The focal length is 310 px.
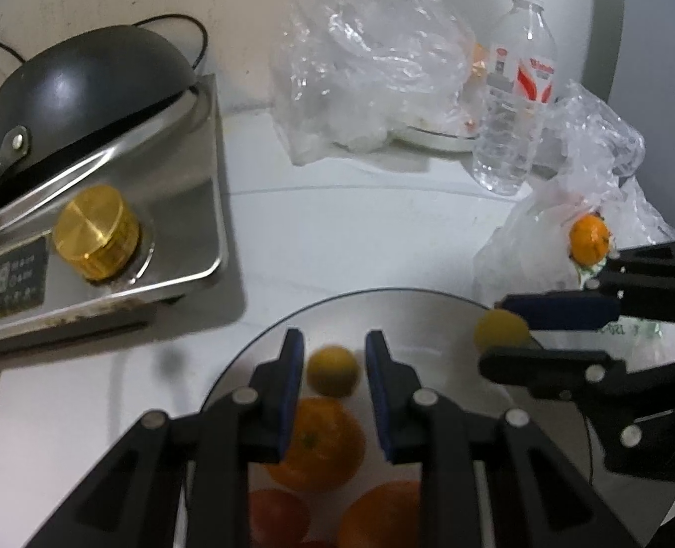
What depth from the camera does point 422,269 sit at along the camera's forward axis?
207 mm

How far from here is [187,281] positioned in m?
0.114

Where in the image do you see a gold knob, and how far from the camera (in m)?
[95,239], 0.090 m

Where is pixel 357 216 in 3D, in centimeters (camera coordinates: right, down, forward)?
(1.6, -4.7, 24.6)

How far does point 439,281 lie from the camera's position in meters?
0.200

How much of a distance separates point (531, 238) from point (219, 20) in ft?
1.660

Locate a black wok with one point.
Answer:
(85, 82)

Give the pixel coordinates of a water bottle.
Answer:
(518, 87)

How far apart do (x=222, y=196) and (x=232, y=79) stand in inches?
11.57

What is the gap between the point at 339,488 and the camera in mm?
106

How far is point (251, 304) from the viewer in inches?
7.20

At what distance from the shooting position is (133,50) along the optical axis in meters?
0.180

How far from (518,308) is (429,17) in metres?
0.219

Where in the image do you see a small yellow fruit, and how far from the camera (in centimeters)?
(334,372), 11.2 centimeters

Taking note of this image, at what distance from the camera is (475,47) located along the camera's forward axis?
0.725 feet

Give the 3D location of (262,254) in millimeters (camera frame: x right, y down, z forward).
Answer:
(-54, -14, 212)

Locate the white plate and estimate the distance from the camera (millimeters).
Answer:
[434,306], 148 millimeters

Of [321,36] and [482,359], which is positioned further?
[321,36]

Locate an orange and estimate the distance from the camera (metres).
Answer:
(322, 440), 0.094 metres

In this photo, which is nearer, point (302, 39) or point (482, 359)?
point (482, 359)

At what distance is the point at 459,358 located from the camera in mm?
144

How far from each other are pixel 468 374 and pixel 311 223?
0.159m

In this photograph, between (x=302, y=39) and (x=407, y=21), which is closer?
(x=407, y=21)
